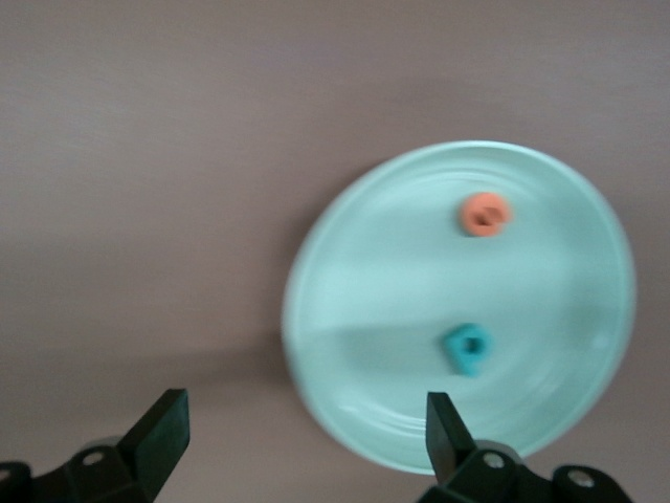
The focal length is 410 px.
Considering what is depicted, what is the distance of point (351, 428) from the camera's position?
0.24 metres

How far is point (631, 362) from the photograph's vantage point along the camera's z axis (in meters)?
0.27

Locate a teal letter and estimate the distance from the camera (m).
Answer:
(467,349), 0.252 m

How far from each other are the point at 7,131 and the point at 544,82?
0.30 meters

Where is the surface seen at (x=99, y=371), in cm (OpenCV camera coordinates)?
(-14.5, 7.2, 24.4)

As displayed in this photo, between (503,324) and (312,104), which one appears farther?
(503,324)

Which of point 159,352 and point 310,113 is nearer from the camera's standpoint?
point 310,113

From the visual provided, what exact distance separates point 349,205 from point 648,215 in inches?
7.58

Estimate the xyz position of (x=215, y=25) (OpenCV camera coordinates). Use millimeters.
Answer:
(-65, -120, 211)

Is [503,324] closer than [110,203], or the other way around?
[110,203]

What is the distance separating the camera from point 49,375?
24.2 cm

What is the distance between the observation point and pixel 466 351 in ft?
0.82

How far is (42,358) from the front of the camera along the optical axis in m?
0.24

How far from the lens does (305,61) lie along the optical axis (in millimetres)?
218

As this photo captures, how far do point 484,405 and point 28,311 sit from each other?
284mm

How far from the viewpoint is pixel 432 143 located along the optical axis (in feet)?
0.76

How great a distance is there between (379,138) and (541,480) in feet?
0.58

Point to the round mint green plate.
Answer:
[347, 314]

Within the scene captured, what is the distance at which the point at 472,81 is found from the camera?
0.745 feet
